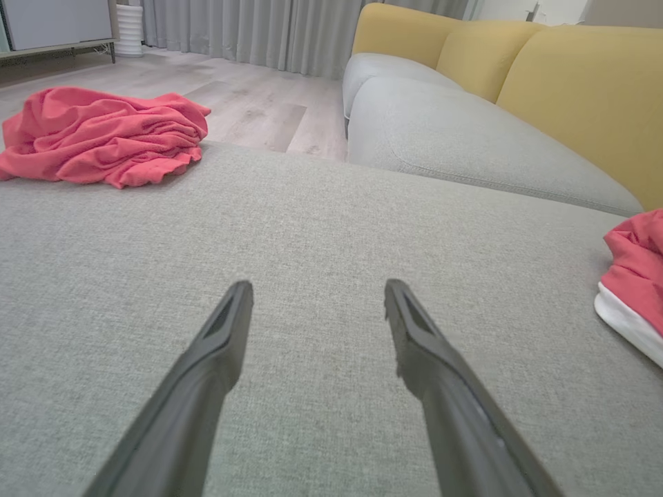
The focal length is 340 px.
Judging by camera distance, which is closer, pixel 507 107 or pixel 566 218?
pixel 566 218

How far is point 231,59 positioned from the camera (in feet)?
11.093

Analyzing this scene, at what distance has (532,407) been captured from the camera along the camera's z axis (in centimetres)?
18.0

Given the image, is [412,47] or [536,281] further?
[412,47]

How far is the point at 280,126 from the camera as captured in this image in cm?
180.6

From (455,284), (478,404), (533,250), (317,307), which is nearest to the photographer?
(478,404)

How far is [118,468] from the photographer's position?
5.0 centimetres

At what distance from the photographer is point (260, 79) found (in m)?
2.797

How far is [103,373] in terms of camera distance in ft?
0.505

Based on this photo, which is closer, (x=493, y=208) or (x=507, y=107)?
(x=493, y=208)

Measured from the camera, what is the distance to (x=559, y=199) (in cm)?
64.2

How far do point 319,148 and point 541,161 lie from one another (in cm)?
109.9

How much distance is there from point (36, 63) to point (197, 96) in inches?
45.27

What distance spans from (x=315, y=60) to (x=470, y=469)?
3.810 meters

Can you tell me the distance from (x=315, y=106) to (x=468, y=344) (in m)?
2.344

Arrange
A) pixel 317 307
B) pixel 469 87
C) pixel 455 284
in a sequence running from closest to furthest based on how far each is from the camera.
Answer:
pixel 317 307 < pixel 455 284 < pixel 469 87

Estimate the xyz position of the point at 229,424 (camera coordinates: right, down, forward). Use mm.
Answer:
(-47, 81, 148)

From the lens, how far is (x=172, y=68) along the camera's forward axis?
102.48 inches

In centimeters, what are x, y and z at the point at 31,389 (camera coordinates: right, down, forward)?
(-13.9, 6.5, 14.2)

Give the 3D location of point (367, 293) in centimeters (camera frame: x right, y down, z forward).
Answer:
(2.4, 3.0, 22.5)

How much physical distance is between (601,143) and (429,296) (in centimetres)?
95.6

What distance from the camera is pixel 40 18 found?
5.564ft

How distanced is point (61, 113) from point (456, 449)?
14.91 inches
